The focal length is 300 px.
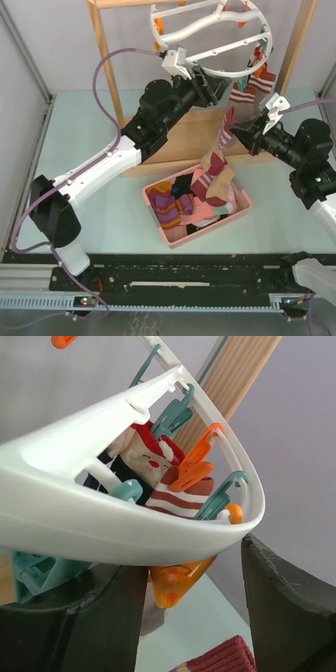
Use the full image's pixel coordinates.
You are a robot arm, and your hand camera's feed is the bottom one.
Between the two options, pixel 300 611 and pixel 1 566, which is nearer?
pixel 300 611

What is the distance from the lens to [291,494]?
62.7 cm

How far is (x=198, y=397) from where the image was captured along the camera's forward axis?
0.257m

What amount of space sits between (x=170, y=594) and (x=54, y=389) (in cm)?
46.8

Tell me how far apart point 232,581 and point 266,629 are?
70.0 cm

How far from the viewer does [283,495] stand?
0.638m

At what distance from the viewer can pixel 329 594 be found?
0.071m

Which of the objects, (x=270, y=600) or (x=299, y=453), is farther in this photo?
(x=299, y=453)

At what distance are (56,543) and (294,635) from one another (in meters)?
0.058

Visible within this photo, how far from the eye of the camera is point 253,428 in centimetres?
65.8

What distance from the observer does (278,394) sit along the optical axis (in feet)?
1.999

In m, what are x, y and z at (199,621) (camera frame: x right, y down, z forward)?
(0.068, 0.248, 0.627)

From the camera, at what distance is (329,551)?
593 millimetres

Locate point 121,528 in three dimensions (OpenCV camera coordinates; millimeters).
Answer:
(-12, 6, 79)

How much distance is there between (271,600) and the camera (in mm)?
85

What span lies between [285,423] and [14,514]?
25.03 inches
